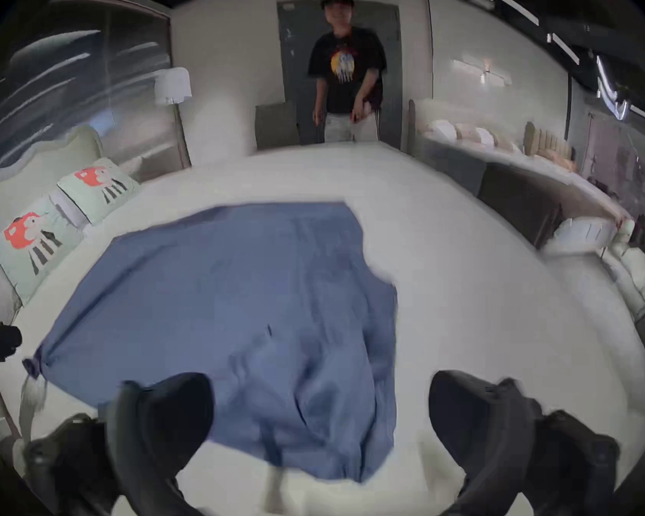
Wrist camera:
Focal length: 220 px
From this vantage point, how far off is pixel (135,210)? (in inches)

25.7

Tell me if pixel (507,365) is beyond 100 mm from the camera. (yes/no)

Yes

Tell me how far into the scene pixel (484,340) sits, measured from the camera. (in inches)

7.4

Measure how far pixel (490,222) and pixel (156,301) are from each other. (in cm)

65.1

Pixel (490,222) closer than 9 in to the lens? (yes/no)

No

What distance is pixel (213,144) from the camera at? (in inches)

89.4

